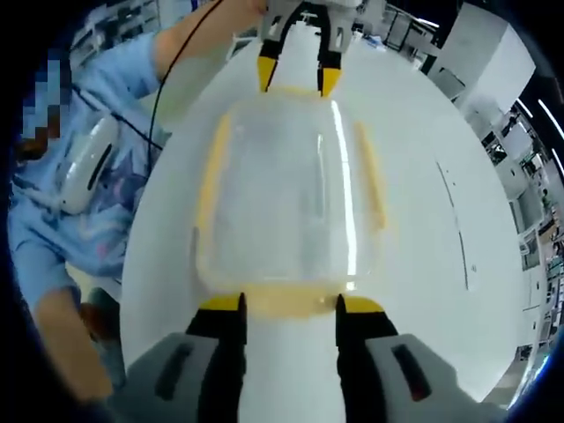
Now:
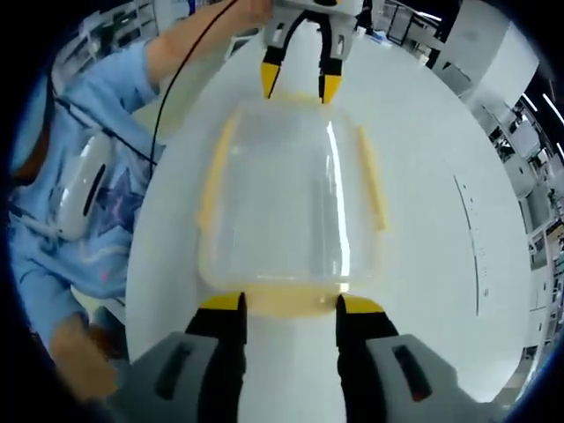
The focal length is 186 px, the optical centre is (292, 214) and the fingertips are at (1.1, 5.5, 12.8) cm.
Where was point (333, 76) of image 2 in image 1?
[332, 69]
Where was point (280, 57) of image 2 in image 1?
[277, 51]
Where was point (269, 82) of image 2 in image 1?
[266, 75]
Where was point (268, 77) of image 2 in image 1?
[265, 70]
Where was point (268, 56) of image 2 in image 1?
[264, 50]
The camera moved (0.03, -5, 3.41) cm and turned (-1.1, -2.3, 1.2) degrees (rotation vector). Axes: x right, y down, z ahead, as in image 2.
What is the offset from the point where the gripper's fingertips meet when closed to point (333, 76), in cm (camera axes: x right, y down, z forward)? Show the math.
In image 1: (332, 69)
Lens distortion: too large to triangulate
Depth ≈ 16.3 cm
Right of the camera ≈ 4.6 cm
Down from the camera ≈ -15.5 cm
Offset = (right, down, depth) - fingertips = (4.6, -15.5, 16.3) - (1.1, 5.5, 12.8) = (3.5, -21.0, 3.5) cm
Would closing now pinch that exact spot? no
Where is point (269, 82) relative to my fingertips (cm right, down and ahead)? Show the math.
In image 1: (266, 75)
Lens distortion: too large to triangulate
Depth ≈ 16.7 cm
Right of the camera ≈ -2.6 cm
Down from the camera ≈ -14.6 cm
Offset = (right, down, depth) - fingertips = (-2.6, -14.6, 16.7) - (1.1, 5.5, 12.8) = (-3.7, -20.1, 3.9) cm
Would closing now pinch that exact spot? no
